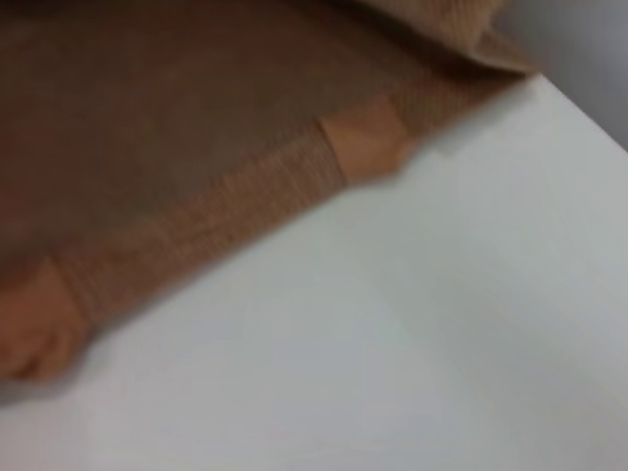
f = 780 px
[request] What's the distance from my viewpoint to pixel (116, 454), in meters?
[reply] Roughly 0.242 m.
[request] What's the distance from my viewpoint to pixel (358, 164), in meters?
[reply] Roughly 0.323 m.
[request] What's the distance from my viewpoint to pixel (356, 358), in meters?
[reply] Roughly 0.278 m.
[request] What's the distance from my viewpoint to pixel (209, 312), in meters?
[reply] Roughly 0.277 m.
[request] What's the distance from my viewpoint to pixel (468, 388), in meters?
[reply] Roughly 0.279 m.
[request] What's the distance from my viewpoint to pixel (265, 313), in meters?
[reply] Roughly 0.281 m.
